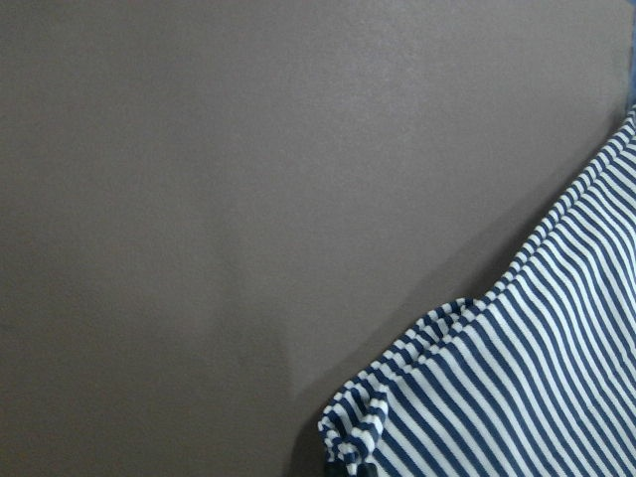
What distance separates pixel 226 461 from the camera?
0.150 meters

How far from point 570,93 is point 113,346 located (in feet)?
0.763

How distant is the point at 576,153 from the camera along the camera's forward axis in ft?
0.744

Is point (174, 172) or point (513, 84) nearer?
point (174, 172)

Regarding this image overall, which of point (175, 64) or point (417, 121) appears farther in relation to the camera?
point (417, 121)

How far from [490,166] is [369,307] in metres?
0.087

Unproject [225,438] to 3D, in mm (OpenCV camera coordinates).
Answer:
(-31, 65, 151)

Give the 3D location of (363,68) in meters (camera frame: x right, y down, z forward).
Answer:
(0.018, -0.070, 0.186)

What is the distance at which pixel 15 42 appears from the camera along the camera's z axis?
5.57 inches

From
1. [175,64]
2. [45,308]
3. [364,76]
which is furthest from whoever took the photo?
[364,76]

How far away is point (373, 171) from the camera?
18.3 centimetres

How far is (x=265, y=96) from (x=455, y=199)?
89 mm

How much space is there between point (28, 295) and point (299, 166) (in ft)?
0.317

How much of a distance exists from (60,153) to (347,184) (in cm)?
9.8

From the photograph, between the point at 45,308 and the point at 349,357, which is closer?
the point at 45,308

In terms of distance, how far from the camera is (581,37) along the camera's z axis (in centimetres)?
23.6

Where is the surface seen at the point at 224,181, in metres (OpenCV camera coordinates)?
(-0.033, -0.021, 0.160)

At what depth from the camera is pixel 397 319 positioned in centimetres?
18.0

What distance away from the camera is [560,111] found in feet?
0.740

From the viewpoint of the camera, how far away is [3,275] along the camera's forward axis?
0.134 m

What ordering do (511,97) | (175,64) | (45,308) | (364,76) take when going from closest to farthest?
(45,308), (175,64), (364,76), (511,97)

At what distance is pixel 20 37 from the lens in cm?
14.2

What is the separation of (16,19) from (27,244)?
0.232 feet
